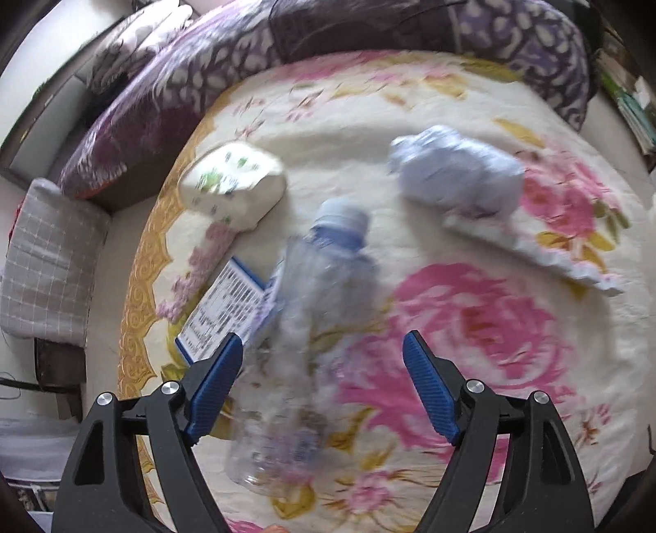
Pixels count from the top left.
The blue cap located at (342,224) appears at a camera distance of thirteen centimetres.
The crumpled pale-blue wad located at (455,172) lies at roughly thirteen centimetres from the camera.
From the camera, the white tissue pack located at (234,185) is more distant than the floral blanket located at (513,369) by six centimetres.
From the crumpled pale-blue wad located at (455,172) to the floral blanket located at (513,369) it is thirteen centimetres.
The distance of the white tissue pack located at (234,185) from the spot at pixel (297,208) is about five centimetres.
The scene depth at the purple patterned quilt located at (205,82) is thirty-two centimetres.
